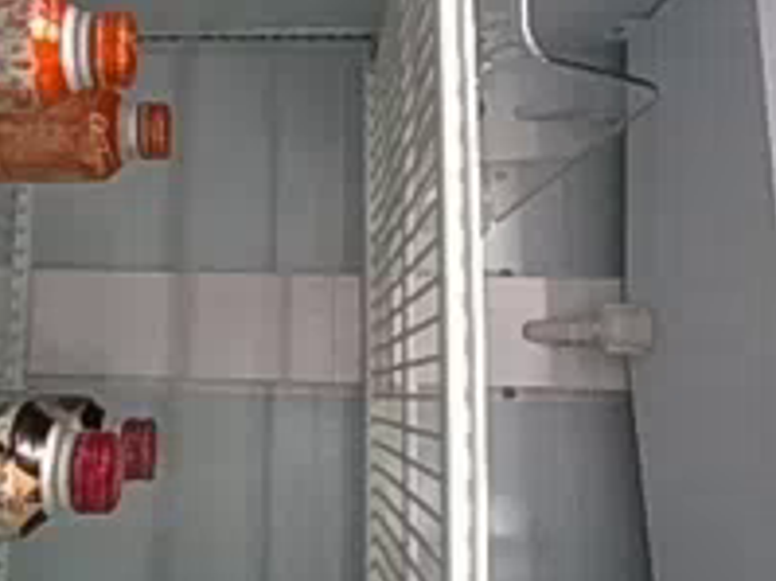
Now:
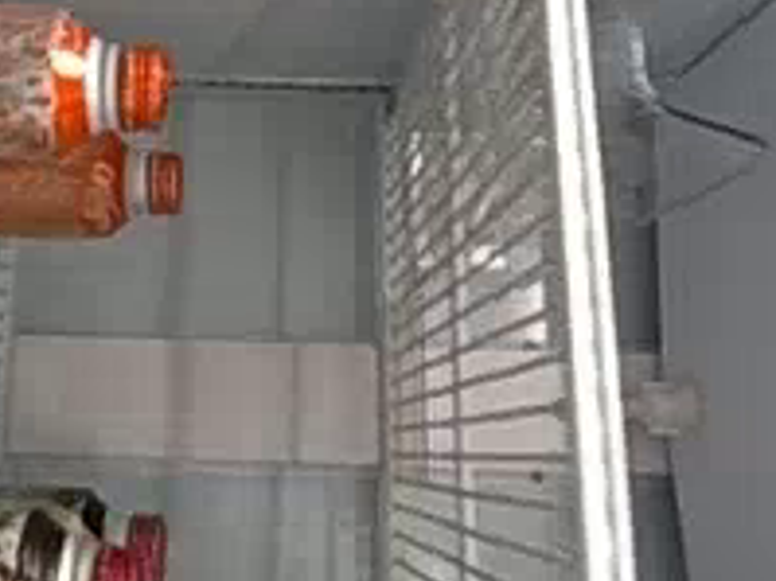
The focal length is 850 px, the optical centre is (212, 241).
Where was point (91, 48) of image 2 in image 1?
[66, 17]
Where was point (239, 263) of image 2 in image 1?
[236, 202]
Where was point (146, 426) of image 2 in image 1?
[152, 350]
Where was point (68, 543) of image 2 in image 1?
[54, 428]
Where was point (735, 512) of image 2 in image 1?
[676, 421]
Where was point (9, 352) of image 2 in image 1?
[29, 284]
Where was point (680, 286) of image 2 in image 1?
[641, 217]
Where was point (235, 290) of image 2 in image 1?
[233, 227]
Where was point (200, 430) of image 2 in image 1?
[199, 352]
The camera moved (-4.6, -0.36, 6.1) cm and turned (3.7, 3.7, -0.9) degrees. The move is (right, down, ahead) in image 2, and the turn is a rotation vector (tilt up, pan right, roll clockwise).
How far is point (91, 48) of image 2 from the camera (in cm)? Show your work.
Match in image 1: (66, 17)
Lens distortion: small
With the camera's turn undone = (66, 17) rotated by (-3.7, -3.7, 0.9) degrees = (15, 70)
Disparity in x = 15 − 91 = -76 px
Pixels from centre = 15 − 212 = -197 px
Depth = (focal length × move right − pixels from centre × move ahead) / disparity = (850 × (-4.6) − (-197) × 6.1) / (-76) = (-3910 − (-1201.7)) / (-76) = -2708.3 / (-76) = 35.6 cm
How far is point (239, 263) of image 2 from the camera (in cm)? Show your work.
Match in image 1: (236, 202)
Lens distortion: small
With the camera's turn undone = (236, 202) rotated by (-3.7, -3.7, 0.9) degrees = (181, 257)
Disparity in x = 181 − 239 = -58 px
Pixels from centre = 181 − 212 = -31 px
Depth = (focal length × move right − pixels from centre × move ahead) / disparity = (850 × (-4.6) − (-31) × 6.1) / (-58) = (-3910 − (-189.1)) / (-58) = -3720.9 / (-58) = 64.2 cm
